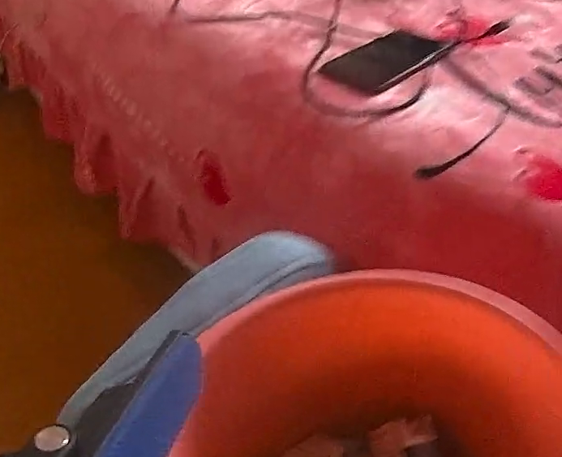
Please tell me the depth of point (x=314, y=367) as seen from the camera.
roughly 27.1 centimetres
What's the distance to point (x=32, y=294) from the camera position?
roughly 88.7 centimetres
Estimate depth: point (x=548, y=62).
roughly 43.5 centimetres
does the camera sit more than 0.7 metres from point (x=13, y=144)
yes
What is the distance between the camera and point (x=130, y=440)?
roughly 8.4 centimetres
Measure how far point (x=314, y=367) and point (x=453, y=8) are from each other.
roughly 46.0 centimetres
